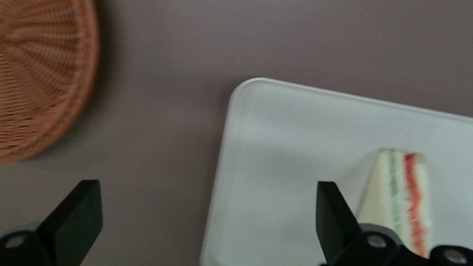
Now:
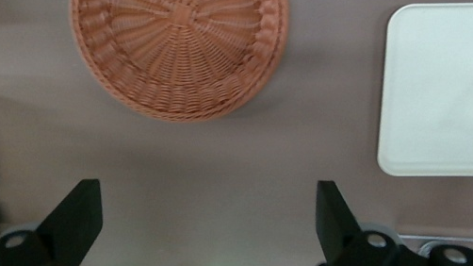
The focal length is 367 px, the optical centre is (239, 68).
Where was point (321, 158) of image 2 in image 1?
[137, 244]
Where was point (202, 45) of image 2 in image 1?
[10, 74]
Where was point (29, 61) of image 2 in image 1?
out of view
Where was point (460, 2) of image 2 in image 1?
[323, 87]
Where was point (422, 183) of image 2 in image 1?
out of view
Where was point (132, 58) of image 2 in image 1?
out of view
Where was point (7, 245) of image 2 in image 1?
on the gripper
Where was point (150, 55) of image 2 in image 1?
out of view
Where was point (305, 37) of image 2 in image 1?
[137, 90]
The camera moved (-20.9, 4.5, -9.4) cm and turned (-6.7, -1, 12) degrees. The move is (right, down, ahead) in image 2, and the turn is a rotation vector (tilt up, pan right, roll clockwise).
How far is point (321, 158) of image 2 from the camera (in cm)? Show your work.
Same point in image 1: (137, 244)
Lens distortion: small
Corrected for the turn = (137, 244) rotated by (6.7, 1, -12) degrees = (181, 209)
Disparity in x = 181 - 321 = -140 px
Pixels from centre = 181 - 239 = -58 px
Depth = (focal length × move right - pixels from centre × move ahead) / disparity = (367 × (-20.9) - (-58) × (-9.4)) / (-140) = (-7670.3 - 545.2) / (-140) = -8215.5 / (-140) = 58.7 cm
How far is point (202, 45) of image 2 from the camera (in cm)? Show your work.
Same point in image 1: (10, 74)
Lens distortion: small
Corrected for the turn = (10, 74) rotated by (6.7, 1, -12) degrees = (21, 78)
Disparity in x = 21 - 202 = -181 px
Pixels from centre = 21 - 239 = -218 px
Depth = (focal length × move right - pixels from centre × move ahead) / disparity = (367 × (-20.9) - (-218) × (-9.4)) / (-181) = (-7670.3 - 2049.2) / (-181) = -9719.5 / (-181) = 53.7 cm
